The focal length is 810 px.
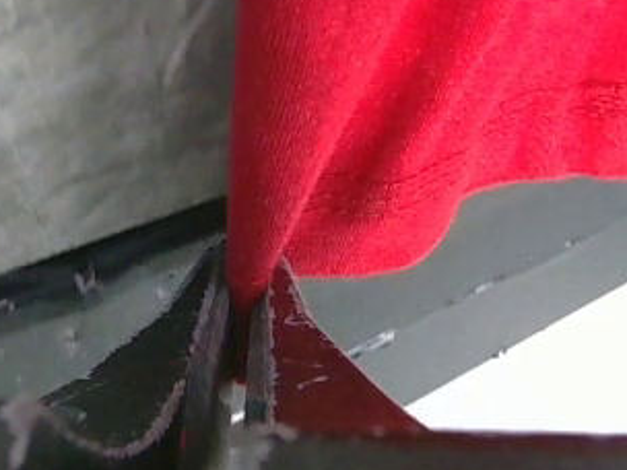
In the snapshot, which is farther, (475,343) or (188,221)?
(475,343)

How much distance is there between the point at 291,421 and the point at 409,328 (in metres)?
0.153

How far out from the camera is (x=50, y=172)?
12.2 centimetres

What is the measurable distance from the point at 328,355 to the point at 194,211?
59 millimetres

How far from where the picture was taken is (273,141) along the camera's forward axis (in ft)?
0.400

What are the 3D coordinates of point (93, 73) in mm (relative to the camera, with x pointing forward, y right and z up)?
(114, -32, 23)

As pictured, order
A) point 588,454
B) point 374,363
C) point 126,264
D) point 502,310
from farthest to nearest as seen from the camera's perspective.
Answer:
point 502,310, point 374,363, point 126,264, point 588,454

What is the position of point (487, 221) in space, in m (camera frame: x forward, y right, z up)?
(0.210, 0.045, 0.004)

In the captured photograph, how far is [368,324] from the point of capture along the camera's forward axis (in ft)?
0.692

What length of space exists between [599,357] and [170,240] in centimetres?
27.1

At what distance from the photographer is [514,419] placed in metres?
0.354

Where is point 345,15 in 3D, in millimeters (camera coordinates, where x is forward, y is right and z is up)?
(115, 5, 32)

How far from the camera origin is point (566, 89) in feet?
0.580

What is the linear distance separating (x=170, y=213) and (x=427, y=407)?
0.164m

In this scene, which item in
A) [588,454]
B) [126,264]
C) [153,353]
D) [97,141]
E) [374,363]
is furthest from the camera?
[374,363]

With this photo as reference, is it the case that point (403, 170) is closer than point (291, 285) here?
No

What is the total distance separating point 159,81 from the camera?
122mm

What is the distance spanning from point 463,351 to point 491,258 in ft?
0.151

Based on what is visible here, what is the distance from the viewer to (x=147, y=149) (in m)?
0.131

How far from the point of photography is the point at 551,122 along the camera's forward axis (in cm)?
18.0

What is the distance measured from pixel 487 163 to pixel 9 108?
10.5 cm

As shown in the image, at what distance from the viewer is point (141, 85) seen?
4.74 inches

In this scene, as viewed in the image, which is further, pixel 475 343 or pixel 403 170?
pixel 475 343
